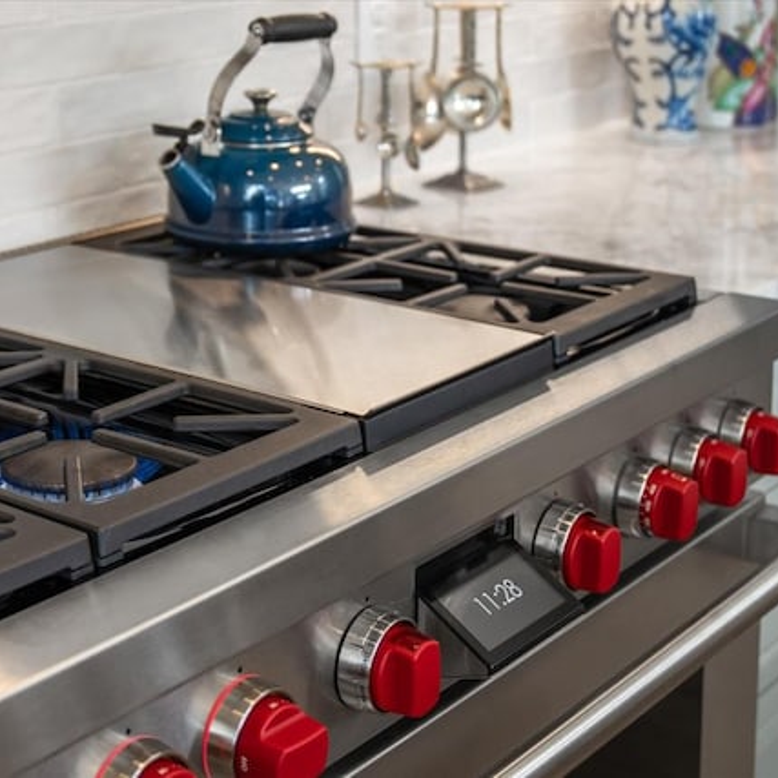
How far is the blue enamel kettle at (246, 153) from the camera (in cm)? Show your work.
Endpoints: (261, 16), (261, 252)
Physical size ≈ 24.2 cm
Size in pixels = 252 - 16 = 236 px
Focal length ≈ 1670 px
Distance from the camera = focal length × physical size / size in pixels = 1670 × 24.2 / 236 = 171.2 cm
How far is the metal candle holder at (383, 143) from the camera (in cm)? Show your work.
Endpoints: (385, 59), (386, 209)
Physical size ≈ 19.9 cm
Size in pixels = √((386 - 385)² + (209 - 59)²) = 150 px
Distance from the camera = focal length × physical size / size in pixels = 1670 × 19.9 / 150 = 221.6 cm
